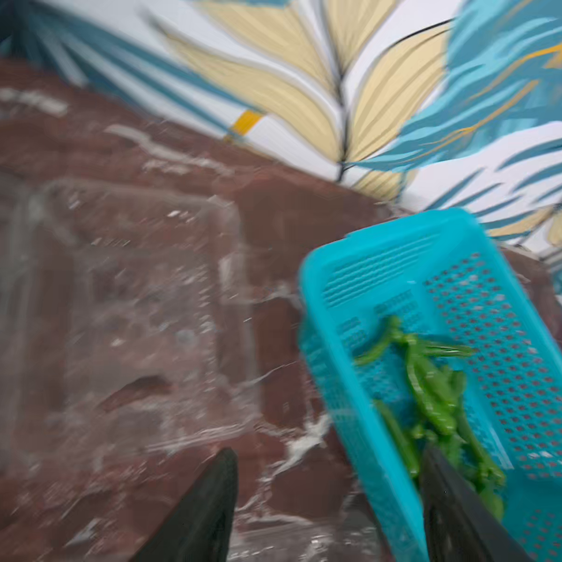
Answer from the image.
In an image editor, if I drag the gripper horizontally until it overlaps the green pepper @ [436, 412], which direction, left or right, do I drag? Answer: right
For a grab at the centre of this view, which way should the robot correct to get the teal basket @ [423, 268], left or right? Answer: right
